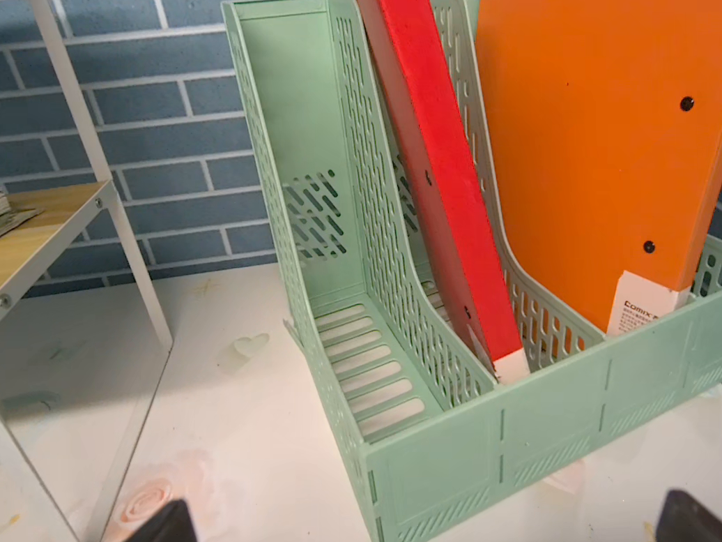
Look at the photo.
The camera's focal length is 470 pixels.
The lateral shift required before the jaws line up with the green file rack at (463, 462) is 27 mm to the right.
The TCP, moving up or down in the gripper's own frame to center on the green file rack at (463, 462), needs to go 136 mm down.
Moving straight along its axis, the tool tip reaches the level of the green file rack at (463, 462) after 127 mm.
